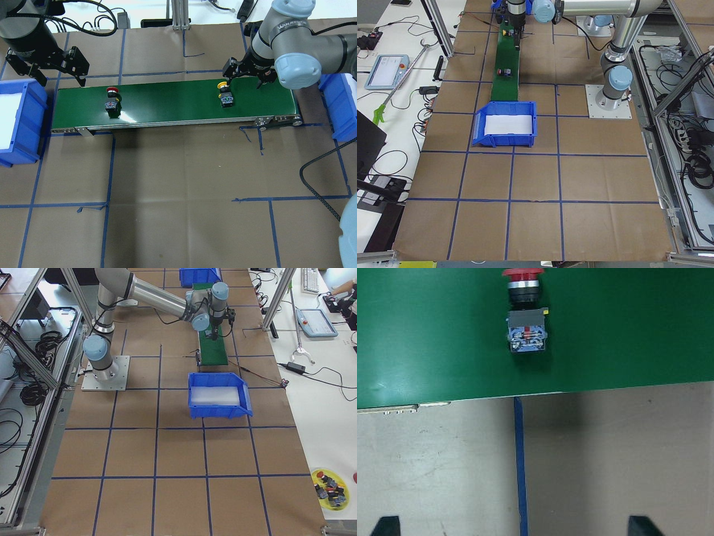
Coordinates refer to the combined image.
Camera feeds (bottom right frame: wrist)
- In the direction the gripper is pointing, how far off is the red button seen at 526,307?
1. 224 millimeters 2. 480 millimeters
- 1
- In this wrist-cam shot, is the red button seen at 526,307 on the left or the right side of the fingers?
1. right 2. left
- 1
